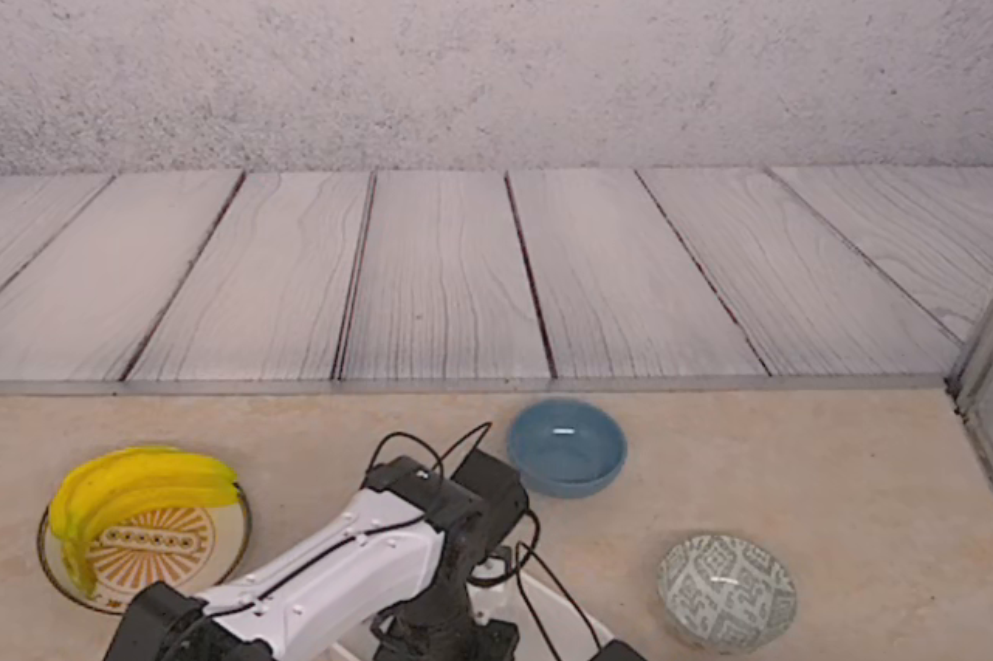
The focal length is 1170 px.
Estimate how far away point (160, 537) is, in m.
1.100
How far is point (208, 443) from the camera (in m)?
1.192
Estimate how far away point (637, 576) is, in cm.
107.9
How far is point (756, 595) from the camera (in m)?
1.035
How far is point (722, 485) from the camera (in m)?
1.154
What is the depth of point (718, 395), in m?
1.233
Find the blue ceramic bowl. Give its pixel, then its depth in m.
(563, 446), 1.162 m
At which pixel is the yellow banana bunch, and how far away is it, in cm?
(98, 491), 107.5 cm
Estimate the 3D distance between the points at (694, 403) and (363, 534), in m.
0.640
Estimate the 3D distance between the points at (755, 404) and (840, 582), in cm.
23.1
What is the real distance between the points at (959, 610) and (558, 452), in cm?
38.8
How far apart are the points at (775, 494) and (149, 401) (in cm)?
64.4
